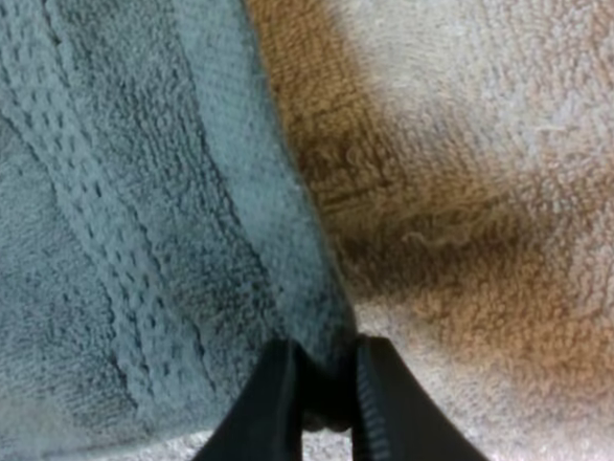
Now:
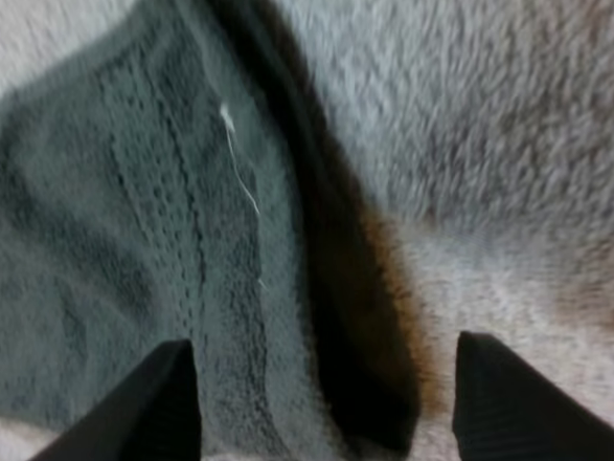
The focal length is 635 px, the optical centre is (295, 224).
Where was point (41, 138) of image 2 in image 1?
out of view
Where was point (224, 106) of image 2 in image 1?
out of view
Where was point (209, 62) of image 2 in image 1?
out of view
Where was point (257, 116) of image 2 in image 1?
out of view
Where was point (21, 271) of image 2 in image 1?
out of view
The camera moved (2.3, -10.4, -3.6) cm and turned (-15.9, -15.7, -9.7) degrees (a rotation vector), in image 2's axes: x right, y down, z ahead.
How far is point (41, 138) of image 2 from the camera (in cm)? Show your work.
Same point in image 1: out of view, so can't triangulate
Estimated depth ≈ 18.5 cm
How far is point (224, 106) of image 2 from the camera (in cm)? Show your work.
Same point in image 1: out of view, so can't triangulate
Estimated depth ≈ 14.2 cm
